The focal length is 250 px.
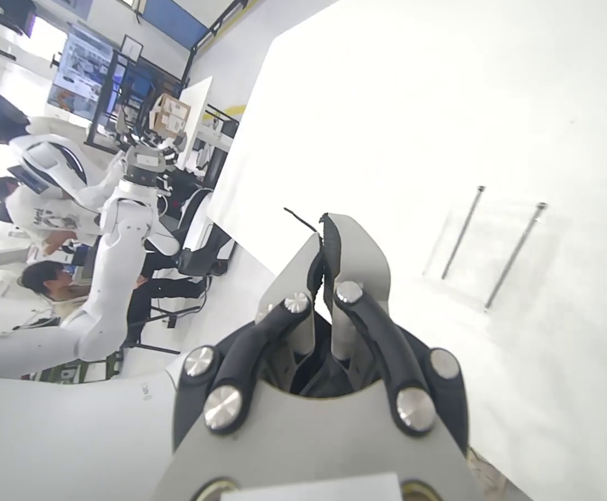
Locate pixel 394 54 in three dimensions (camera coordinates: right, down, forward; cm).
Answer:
(14.5, -31.3, 35.3)

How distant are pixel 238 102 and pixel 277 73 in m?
2.450

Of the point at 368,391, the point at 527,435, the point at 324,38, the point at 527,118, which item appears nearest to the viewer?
the point at 368,391

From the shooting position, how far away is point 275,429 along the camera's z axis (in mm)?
61

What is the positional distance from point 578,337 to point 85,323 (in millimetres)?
894

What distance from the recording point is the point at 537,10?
206 mm

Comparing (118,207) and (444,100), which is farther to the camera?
(118,207)

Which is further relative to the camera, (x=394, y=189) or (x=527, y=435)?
(x=394, y=189)

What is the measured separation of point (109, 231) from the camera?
63.8 centimetres

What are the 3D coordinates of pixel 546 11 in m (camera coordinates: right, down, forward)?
(0.250, -0.247, 0.201)

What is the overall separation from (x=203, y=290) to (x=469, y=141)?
242.8 cm

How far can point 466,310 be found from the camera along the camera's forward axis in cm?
22.6

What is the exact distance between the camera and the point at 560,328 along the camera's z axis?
171 mm

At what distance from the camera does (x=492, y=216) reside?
21.9 centimetres

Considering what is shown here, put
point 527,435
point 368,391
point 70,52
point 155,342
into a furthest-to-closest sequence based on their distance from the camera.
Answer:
point 70,52 > point 155,342 > point 527,435 > point 368,391

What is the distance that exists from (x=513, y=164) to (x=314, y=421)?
0.933 feet

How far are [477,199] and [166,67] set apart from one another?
17.464 feet

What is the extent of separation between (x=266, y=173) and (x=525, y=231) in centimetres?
53.1

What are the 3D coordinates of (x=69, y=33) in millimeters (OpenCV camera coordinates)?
(-3012, -2863, 3501)

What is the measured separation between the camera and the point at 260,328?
82 mm

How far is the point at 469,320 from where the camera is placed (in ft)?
0.729

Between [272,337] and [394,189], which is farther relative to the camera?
[394,189]

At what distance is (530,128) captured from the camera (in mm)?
203
